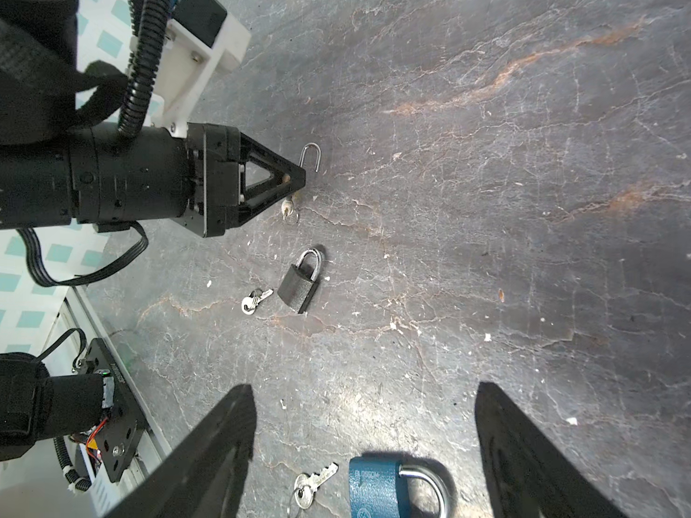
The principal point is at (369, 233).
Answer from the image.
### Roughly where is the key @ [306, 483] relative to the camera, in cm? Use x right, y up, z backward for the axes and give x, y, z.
(-4.3, -17.6, -23.0)

